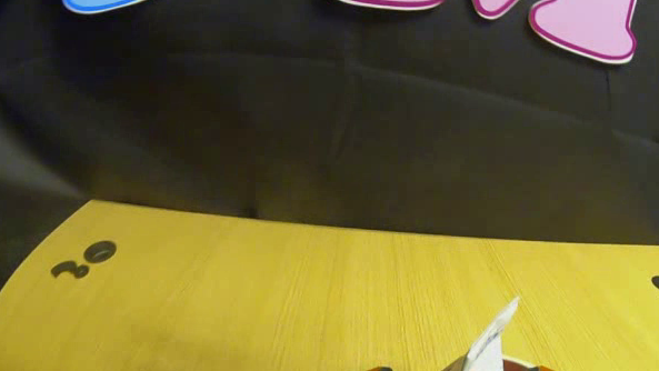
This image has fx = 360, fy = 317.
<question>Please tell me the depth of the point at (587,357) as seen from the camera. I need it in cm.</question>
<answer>24.8</answer>
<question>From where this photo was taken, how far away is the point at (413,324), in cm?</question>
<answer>32.3</answer>
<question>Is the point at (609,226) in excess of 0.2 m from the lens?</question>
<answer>yes</answer>
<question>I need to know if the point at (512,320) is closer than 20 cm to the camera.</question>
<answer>no</answer>
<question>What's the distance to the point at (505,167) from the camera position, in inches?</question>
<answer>16.0</answer>
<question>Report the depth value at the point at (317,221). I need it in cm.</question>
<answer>50.1</answer>
